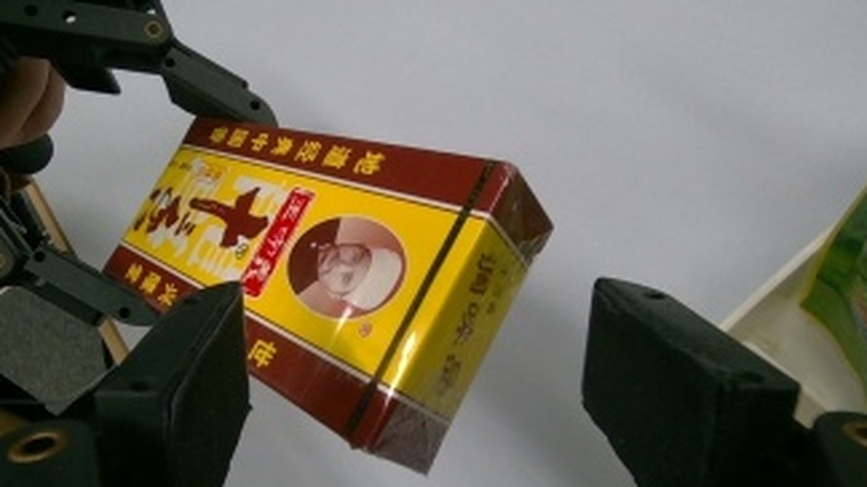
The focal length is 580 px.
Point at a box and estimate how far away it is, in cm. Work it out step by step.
Pixel: (375, 239)
Edges: (260, 380), (381, 145)
Size in pixels = sqrt((381 - 260)^2 + (380 - 145)^2) = 264 px
Actual size: about 5.8 cm
Distance from the camera = focal length * actual size / size in pixels = 580 * 5.8 / 264 = 12.7 cm
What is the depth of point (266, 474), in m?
0.270
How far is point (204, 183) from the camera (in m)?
0.166
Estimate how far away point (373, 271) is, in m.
0.119
